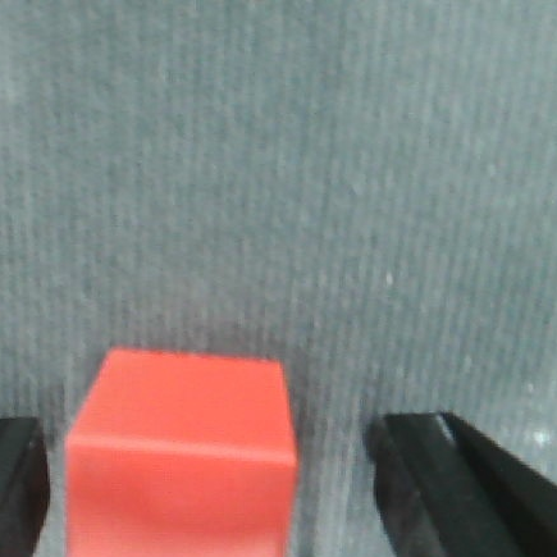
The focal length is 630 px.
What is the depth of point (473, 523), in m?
0.09
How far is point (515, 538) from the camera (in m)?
0.09
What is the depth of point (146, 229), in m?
0.11
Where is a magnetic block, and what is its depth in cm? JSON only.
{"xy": [182, 457], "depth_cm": 8.9}
